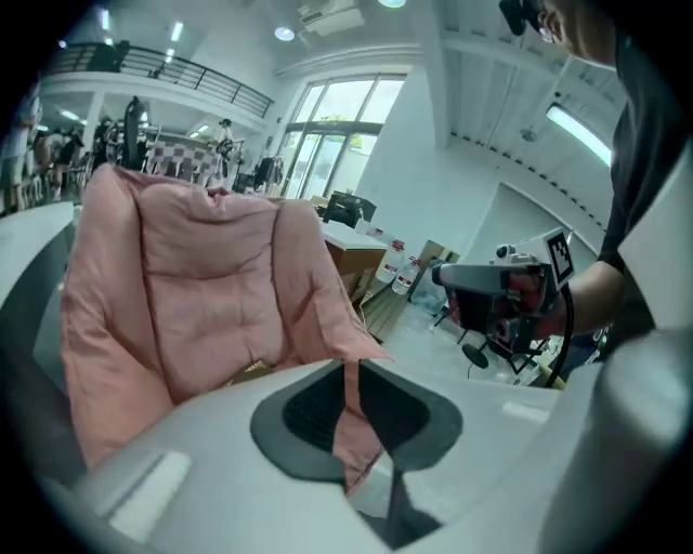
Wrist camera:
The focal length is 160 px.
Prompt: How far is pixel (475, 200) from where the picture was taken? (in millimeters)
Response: ~2181mm.

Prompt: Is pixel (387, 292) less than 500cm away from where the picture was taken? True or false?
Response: True.

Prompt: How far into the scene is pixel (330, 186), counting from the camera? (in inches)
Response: ~144.9in.

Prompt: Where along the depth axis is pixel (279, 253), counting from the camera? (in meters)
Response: ~0.481m.

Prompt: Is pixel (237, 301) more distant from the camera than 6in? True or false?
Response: True.

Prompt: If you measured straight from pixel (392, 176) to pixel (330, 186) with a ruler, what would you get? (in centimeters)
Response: ~163.2cm.

